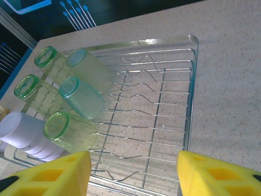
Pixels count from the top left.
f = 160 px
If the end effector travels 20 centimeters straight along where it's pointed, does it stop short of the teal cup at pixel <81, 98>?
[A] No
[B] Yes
B
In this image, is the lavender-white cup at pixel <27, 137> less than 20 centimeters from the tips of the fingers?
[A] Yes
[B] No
B
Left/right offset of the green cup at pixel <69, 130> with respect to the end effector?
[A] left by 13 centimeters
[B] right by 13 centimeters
A
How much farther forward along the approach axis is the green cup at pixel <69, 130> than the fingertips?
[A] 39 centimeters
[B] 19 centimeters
B
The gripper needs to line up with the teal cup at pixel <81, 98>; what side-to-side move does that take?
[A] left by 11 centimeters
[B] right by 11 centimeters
A
